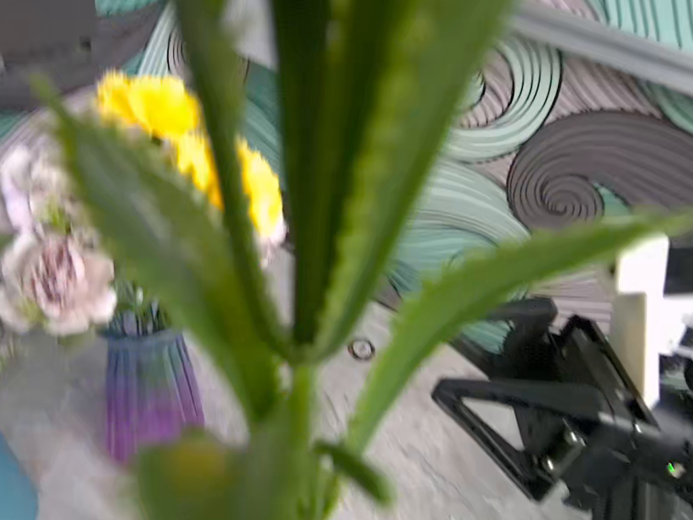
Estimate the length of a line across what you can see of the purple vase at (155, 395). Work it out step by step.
Real size ~ 8.6 cm
Endpoints: (106, 400), (198, 391)
Size in pixels = sqrt((198 - 106)**2 + (400 - 391)**2) = 92 px
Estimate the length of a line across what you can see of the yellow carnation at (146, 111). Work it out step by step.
Real size ~ 3.5 cm
Endpoints: (145, 132), (150, 77)
Size in pixels = sqrt((150 - 145)**2 + (132 - 77)**2) = 55 px
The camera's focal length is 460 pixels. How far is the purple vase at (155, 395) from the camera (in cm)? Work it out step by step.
Depth = focal length * real size / size in pixels = 460 * 8.6 / 92 = 43.0 cm
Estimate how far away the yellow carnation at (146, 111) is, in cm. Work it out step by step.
Depth = focal length * real size / size in pixels = 460 * 3.5 / 55 = 29.3 cm
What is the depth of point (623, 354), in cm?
25.0
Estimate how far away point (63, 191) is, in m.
0.300
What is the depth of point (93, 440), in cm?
51.5
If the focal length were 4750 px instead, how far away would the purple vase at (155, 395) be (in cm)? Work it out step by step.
Depth = focal length * real size / size in pixels = 4750 * 8.6 / 92 = 444.0 cm
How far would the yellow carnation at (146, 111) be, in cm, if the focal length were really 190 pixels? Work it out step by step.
Depth = focal length * real size / size in pixels = 190 * 3.5 / 55 = 12.1 cm
